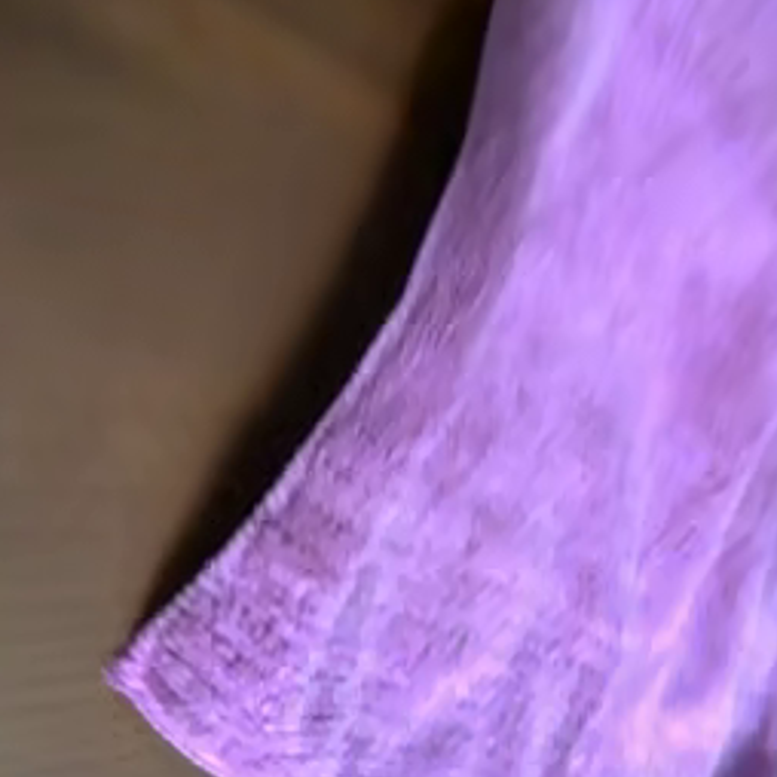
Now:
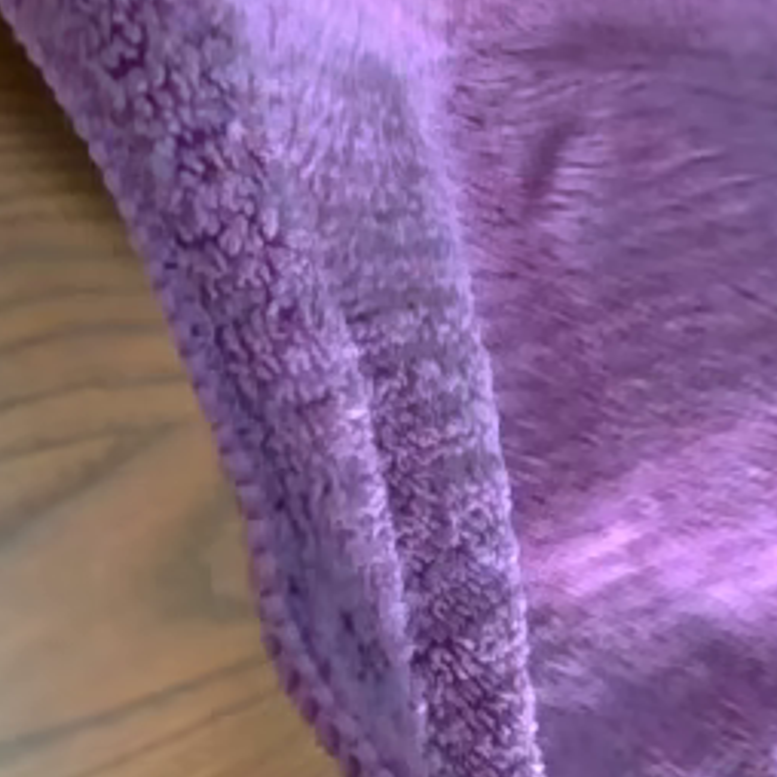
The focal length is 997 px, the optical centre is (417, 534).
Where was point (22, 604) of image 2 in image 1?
out of view
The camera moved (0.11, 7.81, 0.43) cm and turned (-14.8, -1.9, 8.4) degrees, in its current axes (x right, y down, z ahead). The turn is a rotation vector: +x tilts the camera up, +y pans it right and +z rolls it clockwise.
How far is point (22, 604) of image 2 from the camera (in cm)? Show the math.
In image 1: out of view, so can't triangulate
Estimated depth ~ 21.1 cm
